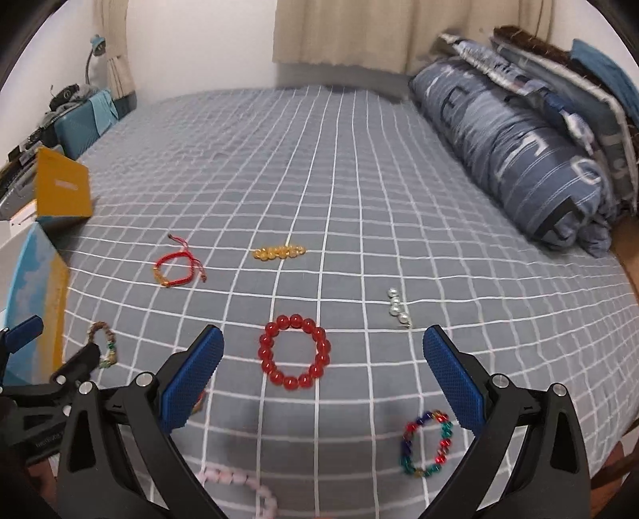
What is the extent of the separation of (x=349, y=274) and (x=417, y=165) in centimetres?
41.6

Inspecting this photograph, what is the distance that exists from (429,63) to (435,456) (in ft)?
3.838

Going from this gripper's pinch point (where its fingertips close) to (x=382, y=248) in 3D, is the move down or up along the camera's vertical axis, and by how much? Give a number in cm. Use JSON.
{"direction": "up", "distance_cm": 5.3}

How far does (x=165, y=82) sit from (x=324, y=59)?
2.700 ft

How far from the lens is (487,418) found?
0.051m

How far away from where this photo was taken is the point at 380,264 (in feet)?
1.013

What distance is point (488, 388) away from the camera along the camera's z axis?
0.200 feet

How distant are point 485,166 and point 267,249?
1.709ft

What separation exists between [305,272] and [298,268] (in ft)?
0.033

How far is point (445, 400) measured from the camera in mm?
193

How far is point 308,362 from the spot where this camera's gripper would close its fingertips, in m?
0.110

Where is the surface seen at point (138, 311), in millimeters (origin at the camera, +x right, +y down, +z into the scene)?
(-225, 62, 227)

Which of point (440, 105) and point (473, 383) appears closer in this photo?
point (473, 383)

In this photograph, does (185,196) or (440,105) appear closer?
(185,196)

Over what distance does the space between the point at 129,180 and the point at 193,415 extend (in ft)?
1.899

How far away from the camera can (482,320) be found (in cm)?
24.9

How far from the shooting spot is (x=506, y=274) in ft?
0.977

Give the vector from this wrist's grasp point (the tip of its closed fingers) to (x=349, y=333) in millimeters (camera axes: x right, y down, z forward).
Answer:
(22, 39, 113)

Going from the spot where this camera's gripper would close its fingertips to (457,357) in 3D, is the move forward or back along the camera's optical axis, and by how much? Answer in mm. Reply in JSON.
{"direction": "back", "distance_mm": 50}

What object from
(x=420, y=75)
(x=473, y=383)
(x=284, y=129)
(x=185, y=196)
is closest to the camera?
(x=473, y=383)

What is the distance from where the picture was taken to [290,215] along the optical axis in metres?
0.371

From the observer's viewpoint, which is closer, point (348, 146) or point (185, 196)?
point (185, 196)

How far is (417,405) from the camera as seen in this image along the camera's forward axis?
7.55 inches

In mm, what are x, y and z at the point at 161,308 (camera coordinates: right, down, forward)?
(-191, 57, 235)

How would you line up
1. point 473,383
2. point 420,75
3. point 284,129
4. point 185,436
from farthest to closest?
point 420,75, point 284,129, point 185,436, point 473,383

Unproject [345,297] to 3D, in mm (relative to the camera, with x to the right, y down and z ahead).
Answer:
(21, 42, 271)

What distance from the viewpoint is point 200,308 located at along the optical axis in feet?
0.797
